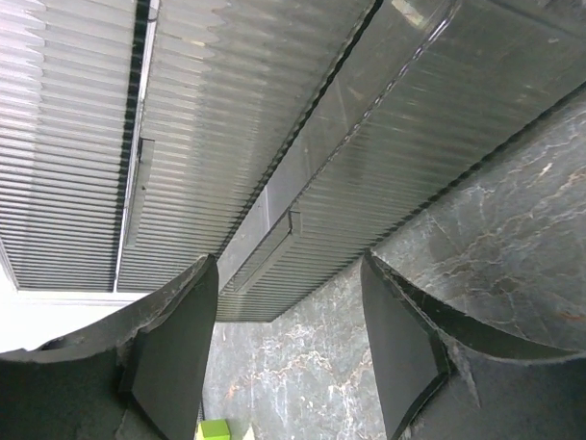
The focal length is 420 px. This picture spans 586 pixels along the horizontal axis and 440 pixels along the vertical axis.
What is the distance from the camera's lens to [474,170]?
142 mm

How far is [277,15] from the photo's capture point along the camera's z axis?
0.099m

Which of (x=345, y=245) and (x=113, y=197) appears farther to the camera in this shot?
(x=345, y=245)

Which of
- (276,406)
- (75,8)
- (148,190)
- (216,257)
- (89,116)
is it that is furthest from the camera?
(276,406)

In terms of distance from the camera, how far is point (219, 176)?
0.154 meters

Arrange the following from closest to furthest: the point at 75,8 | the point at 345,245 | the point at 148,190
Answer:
the point at 75,8
the point at 148,190
the point at 345,245

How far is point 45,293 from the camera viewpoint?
23.9 cm

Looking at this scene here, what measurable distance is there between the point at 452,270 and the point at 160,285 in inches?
6.65

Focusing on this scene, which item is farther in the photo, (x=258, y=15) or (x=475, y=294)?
(x=475, y=294)

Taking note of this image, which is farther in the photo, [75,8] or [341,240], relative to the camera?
[341,240]

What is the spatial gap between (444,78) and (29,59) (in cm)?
10.1

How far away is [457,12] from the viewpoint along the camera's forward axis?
80 millimetres

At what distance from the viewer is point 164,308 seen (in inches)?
3.73

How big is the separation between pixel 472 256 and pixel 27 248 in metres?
0.189

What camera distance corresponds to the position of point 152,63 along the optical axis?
107 millimetres

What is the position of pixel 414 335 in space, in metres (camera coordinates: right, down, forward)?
(0.025, 0.024, 0.085)

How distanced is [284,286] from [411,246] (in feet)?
0.251

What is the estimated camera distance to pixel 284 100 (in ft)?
0.409

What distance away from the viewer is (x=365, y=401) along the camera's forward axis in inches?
7.37

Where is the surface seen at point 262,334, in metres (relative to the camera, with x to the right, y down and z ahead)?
(-0.024, 0.088, 0.319)

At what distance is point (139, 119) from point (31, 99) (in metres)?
0.028

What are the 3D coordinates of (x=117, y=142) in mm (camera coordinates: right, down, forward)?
(-56, -25, 132)
